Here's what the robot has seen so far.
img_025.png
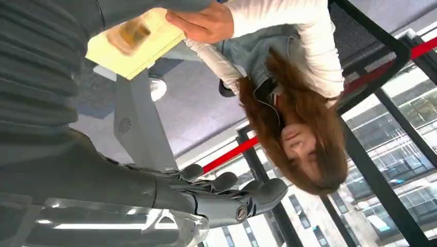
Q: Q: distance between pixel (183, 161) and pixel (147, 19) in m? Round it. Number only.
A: 3.8
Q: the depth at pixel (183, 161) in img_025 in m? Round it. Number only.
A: 4.2
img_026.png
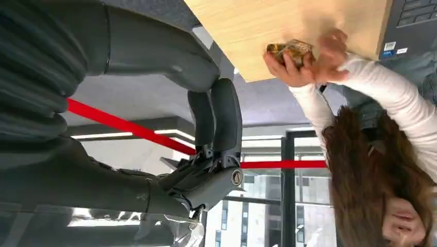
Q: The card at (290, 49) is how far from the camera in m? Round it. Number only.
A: 0.5
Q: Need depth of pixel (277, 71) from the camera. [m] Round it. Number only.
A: 0.5
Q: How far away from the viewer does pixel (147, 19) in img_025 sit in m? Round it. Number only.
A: 0.5
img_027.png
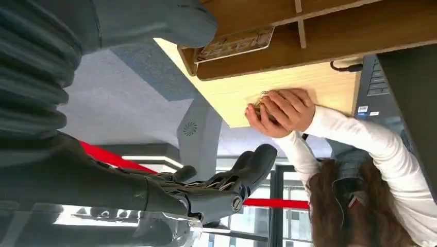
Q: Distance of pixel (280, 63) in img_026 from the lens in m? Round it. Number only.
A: 0.5
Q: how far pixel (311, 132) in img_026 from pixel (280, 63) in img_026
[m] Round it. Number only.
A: 3.7
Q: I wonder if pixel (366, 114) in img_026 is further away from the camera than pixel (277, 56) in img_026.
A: yes
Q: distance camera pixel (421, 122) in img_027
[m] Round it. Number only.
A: 0.2
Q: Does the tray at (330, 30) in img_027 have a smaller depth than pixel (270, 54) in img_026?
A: yes
